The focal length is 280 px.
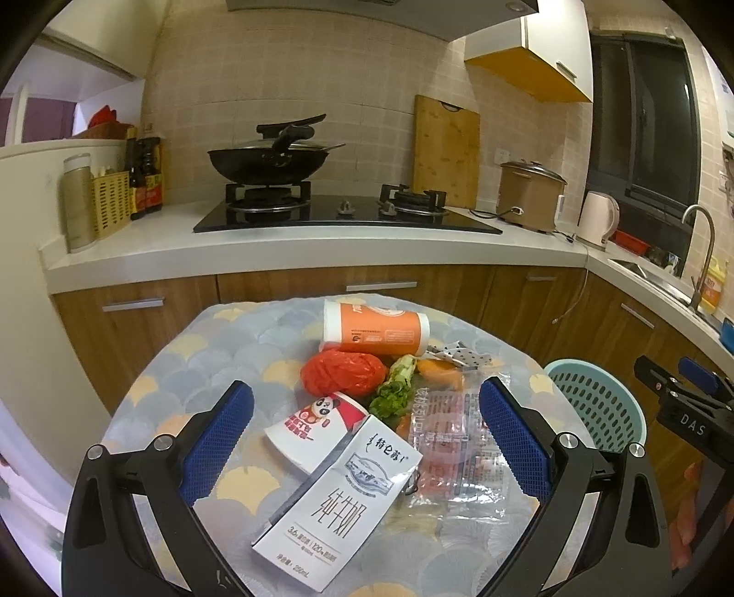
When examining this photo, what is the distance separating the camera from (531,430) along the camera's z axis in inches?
2.75

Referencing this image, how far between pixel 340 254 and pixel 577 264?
0.77m

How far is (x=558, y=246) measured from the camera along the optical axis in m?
0.70

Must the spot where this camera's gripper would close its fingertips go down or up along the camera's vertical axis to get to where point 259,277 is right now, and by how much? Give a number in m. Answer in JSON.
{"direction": "up", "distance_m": 0.080}

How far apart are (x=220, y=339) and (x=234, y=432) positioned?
295mm

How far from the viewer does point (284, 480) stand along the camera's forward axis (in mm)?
203

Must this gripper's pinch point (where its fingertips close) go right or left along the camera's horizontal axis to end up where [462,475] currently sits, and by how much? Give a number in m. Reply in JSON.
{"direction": "right", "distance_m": 0.079}

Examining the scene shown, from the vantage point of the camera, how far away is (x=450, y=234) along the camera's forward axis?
56.6 centimetres

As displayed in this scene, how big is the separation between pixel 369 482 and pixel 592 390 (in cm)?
57.7

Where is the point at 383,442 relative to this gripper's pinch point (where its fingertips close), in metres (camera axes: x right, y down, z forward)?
(0.013, 0.066, 0.057)

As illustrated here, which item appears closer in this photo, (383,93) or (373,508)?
(373,508)

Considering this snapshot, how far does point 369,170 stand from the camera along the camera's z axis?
966mm

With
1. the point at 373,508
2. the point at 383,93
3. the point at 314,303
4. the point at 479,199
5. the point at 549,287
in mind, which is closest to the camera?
the point at 373,508

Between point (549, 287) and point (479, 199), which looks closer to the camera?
point (549, 287)

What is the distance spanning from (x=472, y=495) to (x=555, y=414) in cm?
19.3

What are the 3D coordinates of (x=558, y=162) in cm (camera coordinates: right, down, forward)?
(94.4, -69.5, 101.8)

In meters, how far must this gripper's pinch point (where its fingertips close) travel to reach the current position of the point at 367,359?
0.12

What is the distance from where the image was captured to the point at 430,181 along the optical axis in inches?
39.17

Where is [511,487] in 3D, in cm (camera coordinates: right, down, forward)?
(14.1, 17.8, 20.6)

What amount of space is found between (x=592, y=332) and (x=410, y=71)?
1156mm

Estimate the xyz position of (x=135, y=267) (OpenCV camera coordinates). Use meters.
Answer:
(-0.379, -0.061, 0.344)

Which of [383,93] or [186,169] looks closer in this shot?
[186,169]

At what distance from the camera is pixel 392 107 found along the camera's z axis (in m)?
0.87

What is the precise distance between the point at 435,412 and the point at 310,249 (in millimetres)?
315

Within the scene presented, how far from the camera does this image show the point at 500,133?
103.1 centimetres

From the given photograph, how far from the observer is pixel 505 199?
2.980ft

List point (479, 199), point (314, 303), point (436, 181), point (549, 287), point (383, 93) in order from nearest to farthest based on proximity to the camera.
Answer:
point (314, 303) < point (549, 287) < point (383, 93) < point (436, 181) < point (479, 199)
